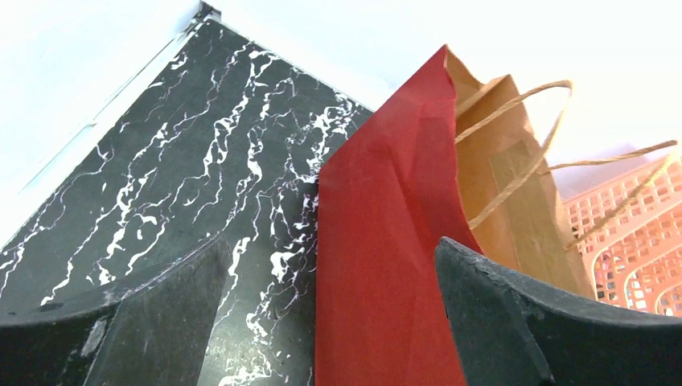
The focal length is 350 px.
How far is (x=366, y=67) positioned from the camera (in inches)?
24.16

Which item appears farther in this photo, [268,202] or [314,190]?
[314,190]

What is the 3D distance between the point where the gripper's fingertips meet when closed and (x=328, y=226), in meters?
0.303

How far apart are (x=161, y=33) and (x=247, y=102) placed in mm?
152

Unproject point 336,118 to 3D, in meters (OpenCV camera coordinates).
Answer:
(0.003, -0.135, 0.602)

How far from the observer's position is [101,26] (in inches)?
14.70

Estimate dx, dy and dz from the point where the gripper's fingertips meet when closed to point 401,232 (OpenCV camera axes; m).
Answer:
(0.062, 0.014, 0.163)

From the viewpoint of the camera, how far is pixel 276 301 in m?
0.420

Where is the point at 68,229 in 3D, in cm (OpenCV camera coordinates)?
(-27.8, 3.5, 35.8)

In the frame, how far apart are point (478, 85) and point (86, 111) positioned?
17.46 inches

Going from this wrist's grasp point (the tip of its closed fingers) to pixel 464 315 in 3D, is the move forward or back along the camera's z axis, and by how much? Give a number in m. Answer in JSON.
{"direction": "back", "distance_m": 0.036}

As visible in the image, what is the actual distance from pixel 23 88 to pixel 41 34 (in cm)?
5.2

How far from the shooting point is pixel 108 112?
43.1 centimetres

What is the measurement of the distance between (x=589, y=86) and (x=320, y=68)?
1.439 ft

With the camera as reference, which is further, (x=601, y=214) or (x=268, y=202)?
(x=601, y=214)

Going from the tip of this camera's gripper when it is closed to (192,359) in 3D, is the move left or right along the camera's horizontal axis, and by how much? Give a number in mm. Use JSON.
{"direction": "left", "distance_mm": 44}

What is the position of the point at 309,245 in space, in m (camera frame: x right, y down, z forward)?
(-0.035, 0.067, 0.472)

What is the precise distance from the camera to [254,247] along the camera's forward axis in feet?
1.437

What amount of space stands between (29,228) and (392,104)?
39.3 cm

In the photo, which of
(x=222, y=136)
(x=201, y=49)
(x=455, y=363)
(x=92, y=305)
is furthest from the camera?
(x=201, y=49)

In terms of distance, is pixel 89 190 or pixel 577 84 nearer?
pixel 89 190

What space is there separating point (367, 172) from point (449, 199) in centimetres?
14.3

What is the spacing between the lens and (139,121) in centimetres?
44.4

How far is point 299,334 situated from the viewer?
41.4cm

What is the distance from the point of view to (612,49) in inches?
19.23

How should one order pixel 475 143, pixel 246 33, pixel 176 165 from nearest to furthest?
1. pixel 475 143
2. pixel 176 165
3. pixel 246 33

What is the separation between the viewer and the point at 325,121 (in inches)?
23.13
